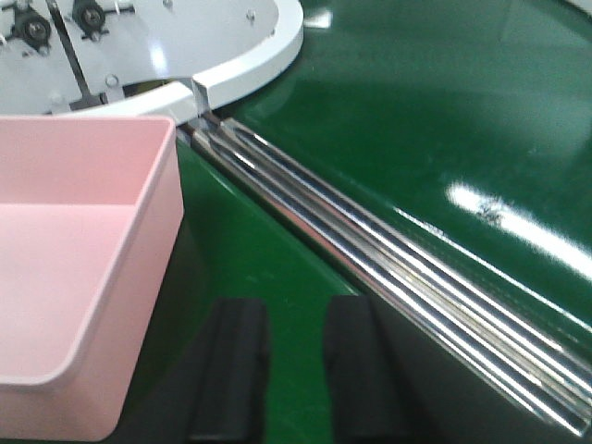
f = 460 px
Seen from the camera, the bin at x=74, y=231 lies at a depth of 42 centimetres.
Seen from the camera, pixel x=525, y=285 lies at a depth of 39 centimetres.
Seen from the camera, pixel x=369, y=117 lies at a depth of 58 centimetres.
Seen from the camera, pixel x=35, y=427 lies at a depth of 26 centimetres.
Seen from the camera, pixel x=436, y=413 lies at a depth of 7 centimetres.
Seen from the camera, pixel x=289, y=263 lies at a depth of 40 centimetres.
